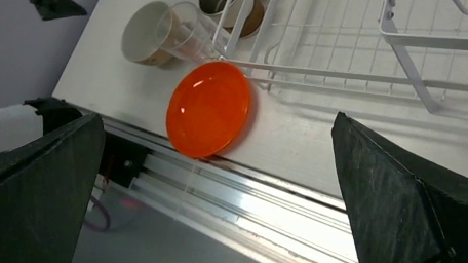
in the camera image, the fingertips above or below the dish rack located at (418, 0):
Below.
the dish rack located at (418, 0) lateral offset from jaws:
Right 24.1cm.
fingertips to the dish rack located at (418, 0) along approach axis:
31.9cm.
